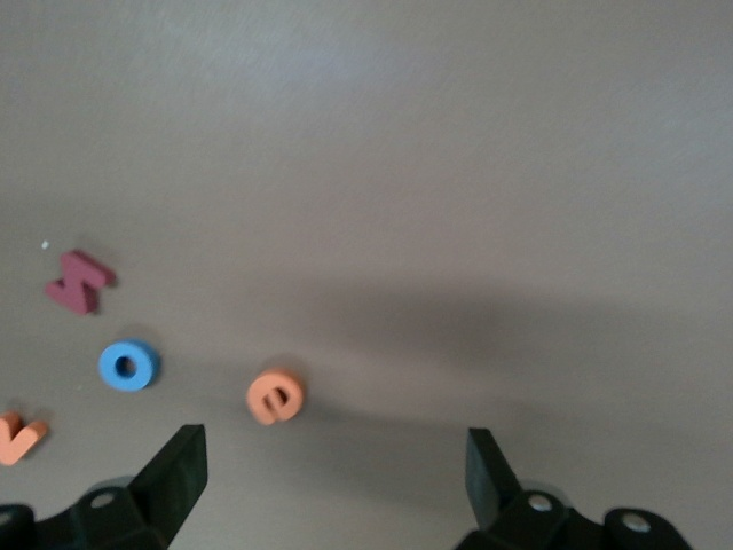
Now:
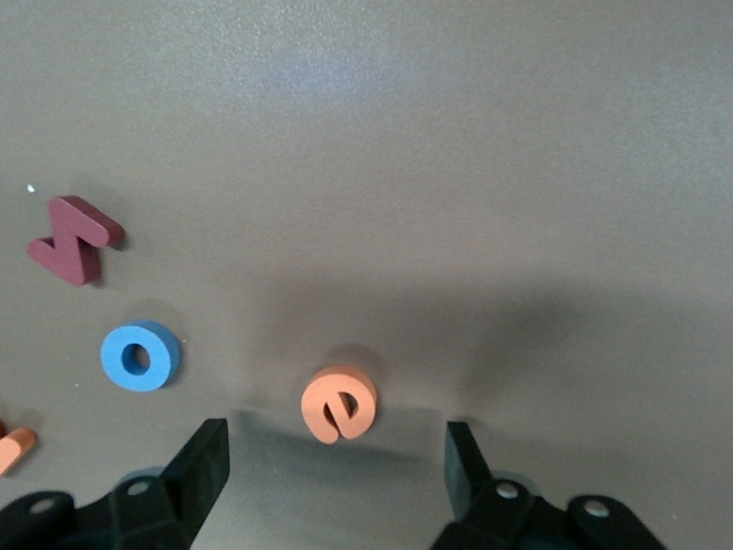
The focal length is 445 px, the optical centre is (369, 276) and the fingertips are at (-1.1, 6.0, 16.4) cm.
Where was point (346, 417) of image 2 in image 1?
[279, 406]
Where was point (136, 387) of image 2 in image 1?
[126, 388]
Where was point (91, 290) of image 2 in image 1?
[91, 318]
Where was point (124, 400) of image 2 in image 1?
[116, 398]
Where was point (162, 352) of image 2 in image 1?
[145, 361]
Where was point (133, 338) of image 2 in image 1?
[123, 352]
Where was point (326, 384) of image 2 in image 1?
[265, 382]
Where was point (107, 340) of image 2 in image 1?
[103, 355]
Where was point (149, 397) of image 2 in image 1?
[135, 395]
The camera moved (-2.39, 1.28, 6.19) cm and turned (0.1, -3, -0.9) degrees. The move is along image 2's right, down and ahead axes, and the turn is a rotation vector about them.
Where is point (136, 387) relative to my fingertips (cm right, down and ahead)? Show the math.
Same point in image 1: (126, 388)
Lens distortion: small, but the point shifts too little to triangulate reliably
Depth by eye ≈ 15.3 cm
Right of the camera = (x − centre x) × depth ÷ focal length = (136 − 369) × 15.3 ÷ 445 = -8.0 cm
Down from the camera = (y − centre y) × depth ÷ focal length = (387 − 276) × 15.3 ÷ 445 = 3.8 cm
Offset = (right, down, depth) − fingertips = (-8.0, 3.8, 15.3) − (-1.1, 6.0, 16.4) = (-6.9, -2.2, -1.1) cm
Is that point where the fingertips would close? no
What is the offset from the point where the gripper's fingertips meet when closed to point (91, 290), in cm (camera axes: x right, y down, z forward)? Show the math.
Same point in image 1: (91, 318)
Lens distortion: small
Corrected for the turn = (91, 318) rotated by (-0.1, 3, 0.9) degrees = (122, 313)
Parallax in x = 122 − 91 = 31 px
Pixels from centre = 122 − 369 = -247 px
Depth = (focal length × move right − pixels from centre × move ahead) ÷ parallax = (445 × (-2.39) − (-247) × 6.19) ÷ 31 = (-1063.55 − (-1528.93)) ÷ 31 = 465.38 ÷ 31 = 15.0 cm
Right of the camera = (x − centre x) × depth ÷ focal length = (91 − 369) × 15.0 ÷ 445 = -9.4 cm
Down from the camera = (y − centre y) × depth ÷ focal length = (290 − 276) × 15.0 ÷ 445 = 0.5 cm
Offset = (right, down, depth) − fingertips = (-9.4, 0.5, 15.0) − (-1.1, 6.0, 16.4) = (-8.3, -5.5, -1.4) cm
Is that point where the fingertips would close? no
